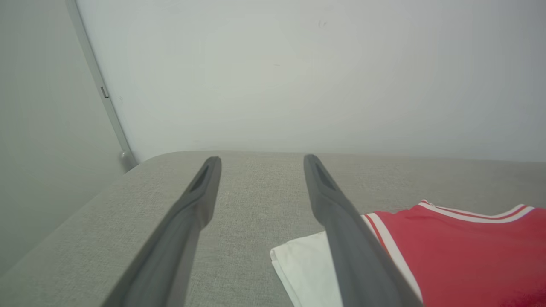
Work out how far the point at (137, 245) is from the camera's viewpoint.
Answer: Roughly 24.2 cm.
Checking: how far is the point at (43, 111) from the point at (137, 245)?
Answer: Best guess: 48.0 cm.
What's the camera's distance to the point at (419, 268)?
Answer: The camera is 19.9 cm from the point at (419, 268).
